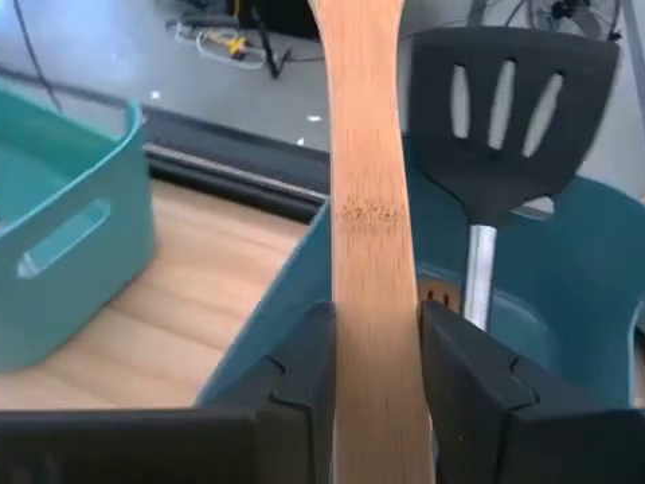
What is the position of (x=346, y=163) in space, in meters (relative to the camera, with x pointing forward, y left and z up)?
(0.111, -0.006, 0.020)

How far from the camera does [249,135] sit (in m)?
1.823

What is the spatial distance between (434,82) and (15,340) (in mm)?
297

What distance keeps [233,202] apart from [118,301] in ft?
0.421

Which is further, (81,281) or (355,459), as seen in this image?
(81,281)

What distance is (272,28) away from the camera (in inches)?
92.39

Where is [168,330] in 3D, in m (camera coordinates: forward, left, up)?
(0.317, 0.110, -0.063)

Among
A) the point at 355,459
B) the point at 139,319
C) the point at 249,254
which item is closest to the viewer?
the point at 355,459

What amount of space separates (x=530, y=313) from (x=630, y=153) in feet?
6.731

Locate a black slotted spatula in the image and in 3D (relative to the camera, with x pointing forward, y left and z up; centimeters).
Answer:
[505, 109], at (26.4, -11.4, 8.2)

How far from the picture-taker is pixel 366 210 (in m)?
0.107

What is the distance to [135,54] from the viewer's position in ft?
7.182

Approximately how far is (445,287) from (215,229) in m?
0.199

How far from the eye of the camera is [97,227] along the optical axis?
0.897ft

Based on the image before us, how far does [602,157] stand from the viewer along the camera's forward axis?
6.125ft

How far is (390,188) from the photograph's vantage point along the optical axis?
10.9 centimetres

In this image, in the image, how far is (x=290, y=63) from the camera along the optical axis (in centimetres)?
219.0

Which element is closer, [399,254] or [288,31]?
[399,254]
